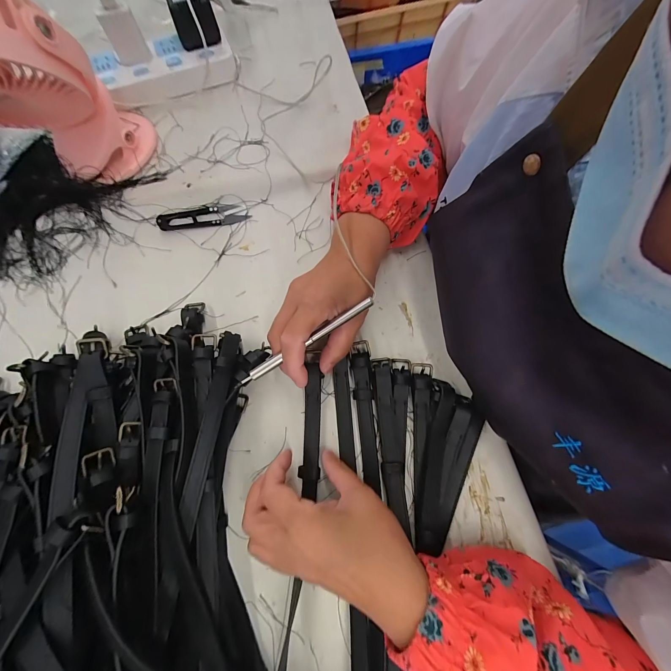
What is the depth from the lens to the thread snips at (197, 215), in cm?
34.1
